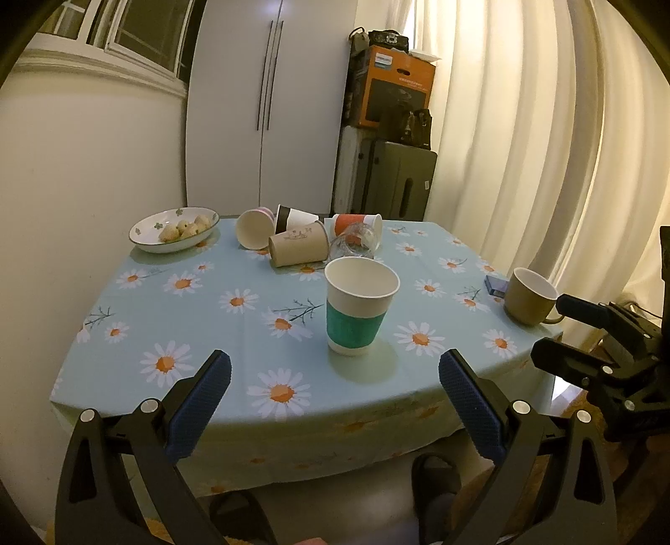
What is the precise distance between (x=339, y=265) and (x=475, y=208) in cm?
110.5

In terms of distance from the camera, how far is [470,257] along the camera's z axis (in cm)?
56.2

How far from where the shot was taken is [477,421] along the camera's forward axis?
7.0 cm

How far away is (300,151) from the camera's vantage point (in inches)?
59.15

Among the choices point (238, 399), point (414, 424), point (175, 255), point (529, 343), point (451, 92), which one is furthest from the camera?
point (451, 92)

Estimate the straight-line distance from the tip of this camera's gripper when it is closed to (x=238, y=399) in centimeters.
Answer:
14.2

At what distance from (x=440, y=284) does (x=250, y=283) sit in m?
0.319

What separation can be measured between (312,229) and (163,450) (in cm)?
38.4

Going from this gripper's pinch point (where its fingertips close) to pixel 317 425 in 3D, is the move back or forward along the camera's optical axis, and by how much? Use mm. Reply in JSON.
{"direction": "forward", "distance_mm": 86}

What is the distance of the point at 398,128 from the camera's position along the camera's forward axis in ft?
3.725

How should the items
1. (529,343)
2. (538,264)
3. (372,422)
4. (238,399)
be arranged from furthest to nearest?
(538,264) → (529,343) → (372,422) → (238,399)

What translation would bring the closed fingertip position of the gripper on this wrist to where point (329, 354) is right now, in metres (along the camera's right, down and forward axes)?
(-0.008, 0.046, 0.146)

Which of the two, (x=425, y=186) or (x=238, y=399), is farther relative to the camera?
(x=425, y=186)

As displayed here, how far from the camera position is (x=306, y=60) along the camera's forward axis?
3.821ft

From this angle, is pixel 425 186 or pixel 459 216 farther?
pixel 425 186

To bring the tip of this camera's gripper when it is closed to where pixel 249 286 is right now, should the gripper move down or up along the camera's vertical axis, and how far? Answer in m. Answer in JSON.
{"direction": "up", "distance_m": 0.026}

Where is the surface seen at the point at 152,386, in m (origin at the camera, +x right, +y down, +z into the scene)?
(-0.185, 0.106, 0.195)

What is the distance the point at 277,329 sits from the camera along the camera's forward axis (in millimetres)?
298

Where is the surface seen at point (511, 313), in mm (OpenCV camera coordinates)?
(297, 56, 368)

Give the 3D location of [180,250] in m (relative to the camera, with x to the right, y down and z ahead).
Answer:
(-0.297, -0.057, 0.425)

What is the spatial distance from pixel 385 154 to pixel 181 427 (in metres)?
1.330

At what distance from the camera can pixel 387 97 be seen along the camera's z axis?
117.7 centimetres

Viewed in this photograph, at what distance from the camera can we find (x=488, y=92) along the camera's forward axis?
808 mm

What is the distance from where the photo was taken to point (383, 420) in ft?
0.824

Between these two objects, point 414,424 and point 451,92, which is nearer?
point 414,424

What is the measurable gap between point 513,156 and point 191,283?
3.870ft

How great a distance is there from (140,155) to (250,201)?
876 mm
